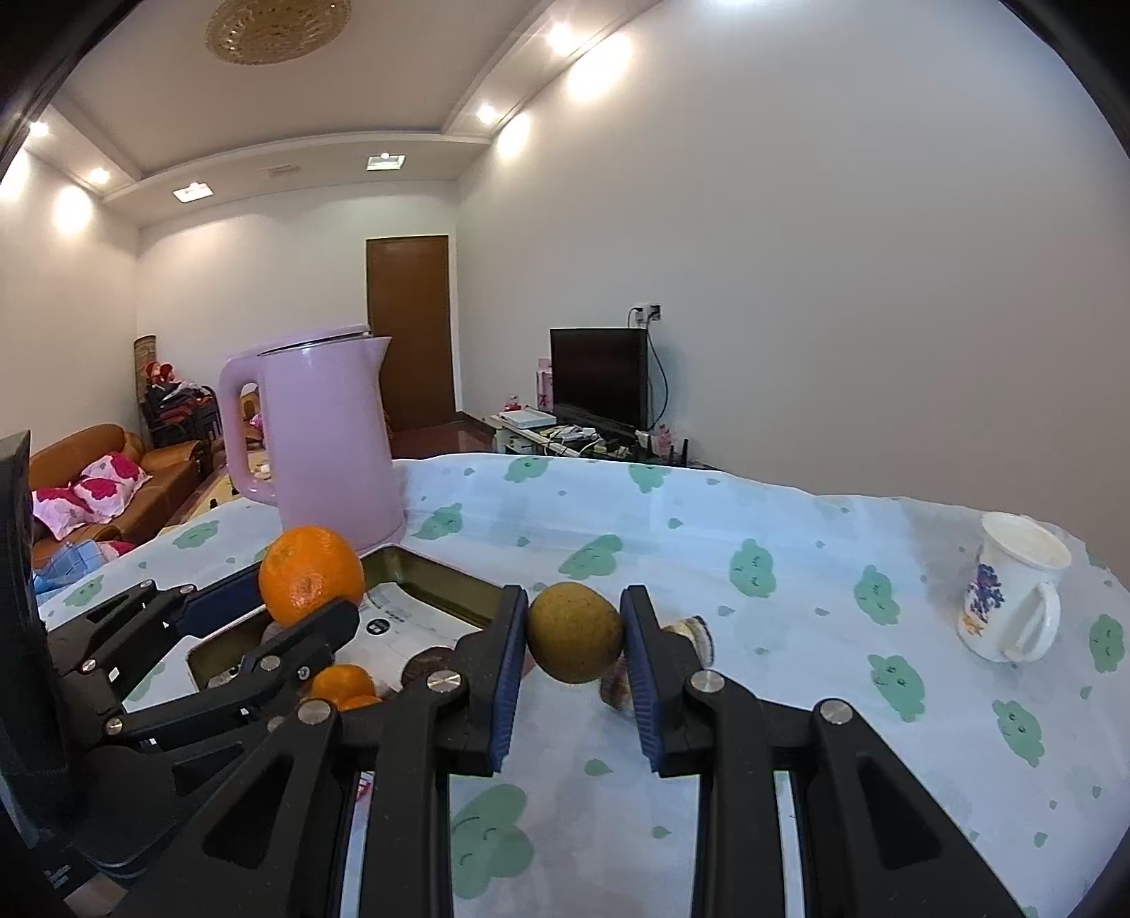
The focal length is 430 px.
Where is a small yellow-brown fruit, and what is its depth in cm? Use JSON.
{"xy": [574, 633], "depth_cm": 10.3}
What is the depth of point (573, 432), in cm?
208.2
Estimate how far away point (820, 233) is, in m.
1.038
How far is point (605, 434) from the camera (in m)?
2.013
